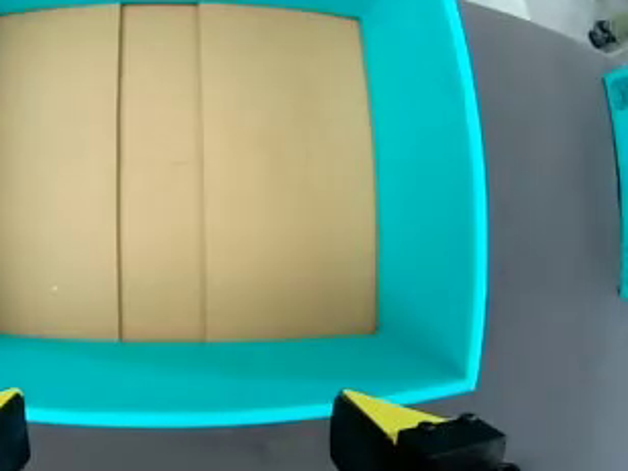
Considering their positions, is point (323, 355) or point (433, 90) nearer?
point (433, 90)

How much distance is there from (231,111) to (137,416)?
0.238 metres

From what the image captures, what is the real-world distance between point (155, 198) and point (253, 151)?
8.5cm

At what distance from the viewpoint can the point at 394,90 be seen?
12.81 inches

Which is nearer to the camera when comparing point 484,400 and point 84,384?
point 84,384

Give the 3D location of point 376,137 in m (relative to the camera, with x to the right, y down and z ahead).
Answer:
(0.056, -0.082, 0.363)

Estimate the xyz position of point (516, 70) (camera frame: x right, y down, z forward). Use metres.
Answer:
(0.245, -0.180, 0.432)

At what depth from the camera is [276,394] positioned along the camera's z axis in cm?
22.3

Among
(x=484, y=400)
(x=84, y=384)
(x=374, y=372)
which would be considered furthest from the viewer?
(x=484, y=400)

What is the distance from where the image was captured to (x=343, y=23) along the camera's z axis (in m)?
0.361

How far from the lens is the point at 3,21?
0.869 feet

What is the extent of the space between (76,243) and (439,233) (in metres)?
0.263

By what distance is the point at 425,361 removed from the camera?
0.279m

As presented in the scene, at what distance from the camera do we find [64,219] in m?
0.288

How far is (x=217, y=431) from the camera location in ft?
1.091

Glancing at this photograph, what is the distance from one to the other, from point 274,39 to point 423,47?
13.2 cm

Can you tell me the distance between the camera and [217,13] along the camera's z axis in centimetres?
32.3

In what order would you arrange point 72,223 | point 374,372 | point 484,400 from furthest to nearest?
point 484,400 > point 72,223 > point 374,372

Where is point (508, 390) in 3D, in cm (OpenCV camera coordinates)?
(23.0, 16.6, 43.1)

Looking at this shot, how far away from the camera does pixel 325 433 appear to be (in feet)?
1.190

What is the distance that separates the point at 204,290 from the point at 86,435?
0.164 metres

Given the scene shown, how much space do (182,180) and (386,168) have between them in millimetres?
164

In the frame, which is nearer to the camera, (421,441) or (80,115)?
(421,441)
